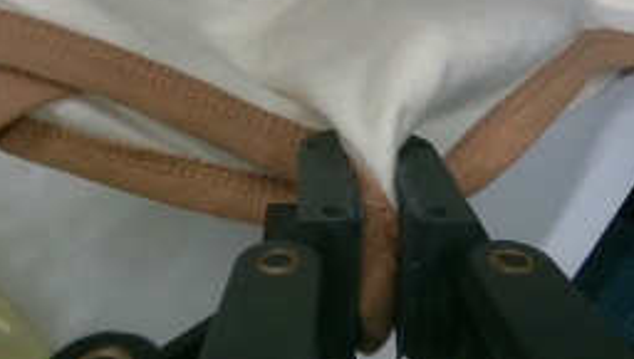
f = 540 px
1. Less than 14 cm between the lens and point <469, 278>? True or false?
True
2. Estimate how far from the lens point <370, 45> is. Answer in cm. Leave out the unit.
12.4
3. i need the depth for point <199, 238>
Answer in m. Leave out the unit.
0.176
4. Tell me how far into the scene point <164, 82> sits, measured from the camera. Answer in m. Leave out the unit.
0.111
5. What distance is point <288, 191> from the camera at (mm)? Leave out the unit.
122
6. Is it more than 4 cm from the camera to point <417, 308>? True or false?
True
